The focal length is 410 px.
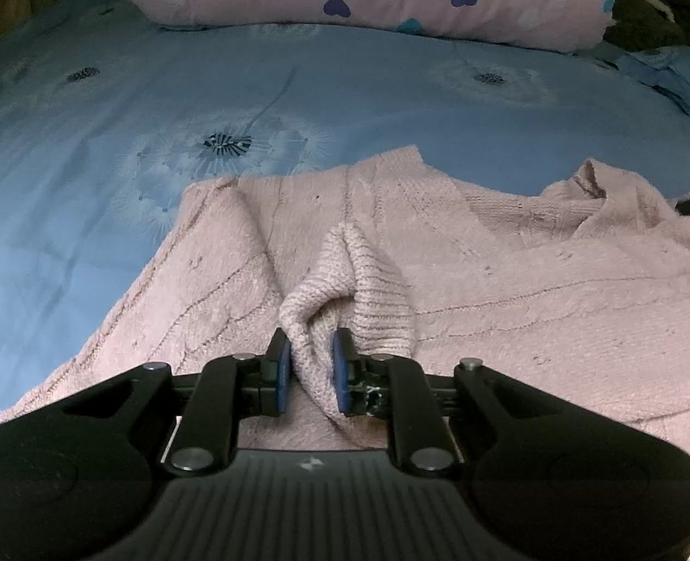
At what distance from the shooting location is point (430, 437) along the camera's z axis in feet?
0.231

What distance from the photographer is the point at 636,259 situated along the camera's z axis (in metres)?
0.207

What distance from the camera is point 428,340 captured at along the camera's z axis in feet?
0.572

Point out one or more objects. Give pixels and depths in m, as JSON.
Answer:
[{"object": "blue bed sheet", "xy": [43, 147], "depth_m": 0.319}, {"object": "pink knit sweater", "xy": [505, 283], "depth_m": 0.192}]

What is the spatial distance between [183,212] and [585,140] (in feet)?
1.247

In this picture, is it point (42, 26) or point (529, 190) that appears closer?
point (529, 190)

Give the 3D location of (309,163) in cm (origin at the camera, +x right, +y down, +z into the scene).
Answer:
(-2.6, -8.7, 29.4)

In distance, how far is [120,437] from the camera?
60 millimetres

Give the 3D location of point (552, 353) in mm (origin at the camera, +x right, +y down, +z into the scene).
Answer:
(95, 35, 167)

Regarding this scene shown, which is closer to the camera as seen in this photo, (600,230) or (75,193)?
(600,230)

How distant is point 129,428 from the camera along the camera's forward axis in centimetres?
6.4

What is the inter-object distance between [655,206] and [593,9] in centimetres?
48.3

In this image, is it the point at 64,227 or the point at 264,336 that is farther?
the point at 64,227

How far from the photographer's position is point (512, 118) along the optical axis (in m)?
0.371

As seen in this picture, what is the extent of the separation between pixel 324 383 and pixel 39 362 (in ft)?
0.536

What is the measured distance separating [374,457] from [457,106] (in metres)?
0.397

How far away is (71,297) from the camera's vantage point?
20.5 centimetres

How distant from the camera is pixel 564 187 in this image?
0.851 ft
